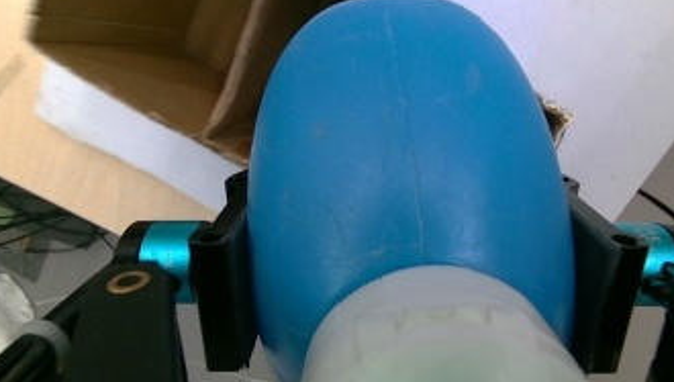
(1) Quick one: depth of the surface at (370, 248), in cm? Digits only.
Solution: 7.4
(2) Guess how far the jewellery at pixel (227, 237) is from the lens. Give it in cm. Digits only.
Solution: Not found
